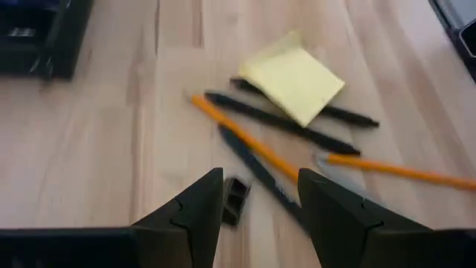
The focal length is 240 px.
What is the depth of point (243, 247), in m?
0.18
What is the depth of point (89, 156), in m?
0.19
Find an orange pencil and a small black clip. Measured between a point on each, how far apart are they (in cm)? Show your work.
Orange pencil: pixel (245, 138), depth: about 21.1 cm
Small black clip: pixel (235, 200), depth: about 19.0 cm
Offset in the image plane: about 5.0 cm
Depth offset = 21.1 - 19.0 = 2.1 cm
Distance = sqrt(offset in the image plane^2 + depth offset^2) = sqrt(5.0^2 + 2.1^2) = 5.4 cm
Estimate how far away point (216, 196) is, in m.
0.09
